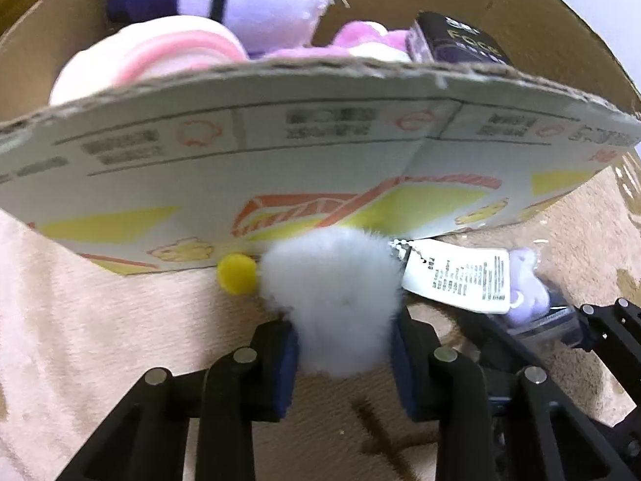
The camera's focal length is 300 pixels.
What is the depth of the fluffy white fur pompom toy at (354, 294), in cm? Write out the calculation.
Real span ≈ 4.1 cm
Endpoints: (287, 319), (401, 278)
Span in pixels = √((401 - 287)² + (319 - 278)²) = 121 px
Depth = focal length × real span / span in pixels = 300 × 4.1 / 121 = 10.2 cm
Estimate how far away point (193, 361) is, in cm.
11.1
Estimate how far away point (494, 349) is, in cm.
11.0
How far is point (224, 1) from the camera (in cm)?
8.6
